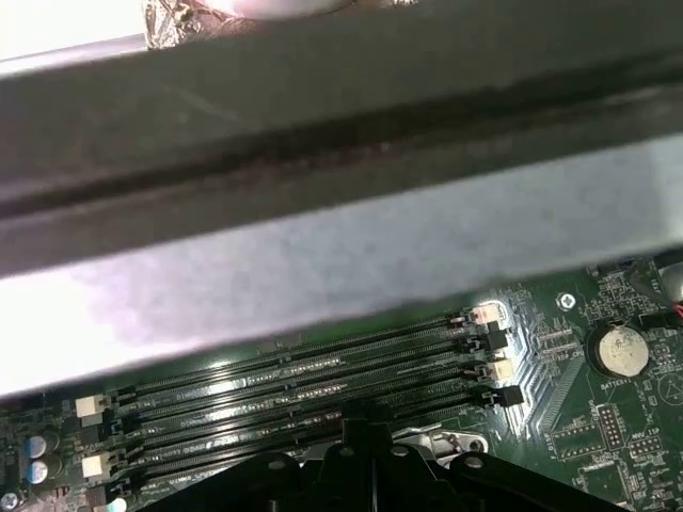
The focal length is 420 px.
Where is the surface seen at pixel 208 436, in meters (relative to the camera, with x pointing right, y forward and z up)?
(-0.052, 0.165, -0.069)

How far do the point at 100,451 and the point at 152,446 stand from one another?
19mm

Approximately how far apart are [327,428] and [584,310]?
11.8 centimetres

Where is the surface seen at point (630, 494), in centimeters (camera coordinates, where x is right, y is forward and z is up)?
(11.4, 16.5, -9.2)

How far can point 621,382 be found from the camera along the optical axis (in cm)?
17.3

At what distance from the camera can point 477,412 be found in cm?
17.0

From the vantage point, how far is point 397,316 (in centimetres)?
17.4

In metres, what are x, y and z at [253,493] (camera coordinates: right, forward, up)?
(-0.021, 0.098, -0.054)

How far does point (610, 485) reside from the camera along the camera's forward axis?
16.6cm

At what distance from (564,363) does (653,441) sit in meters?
0.046

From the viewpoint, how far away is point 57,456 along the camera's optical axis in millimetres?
163

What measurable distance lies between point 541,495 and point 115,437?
0.469 ft

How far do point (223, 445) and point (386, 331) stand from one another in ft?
0.258

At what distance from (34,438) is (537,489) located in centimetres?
17.3

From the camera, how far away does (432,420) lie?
16.8cm

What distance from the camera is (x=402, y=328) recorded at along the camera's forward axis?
0.568 feet

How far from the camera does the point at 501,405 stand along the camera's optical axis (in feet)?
0.511

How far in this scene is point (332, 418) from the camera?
167 millimetres
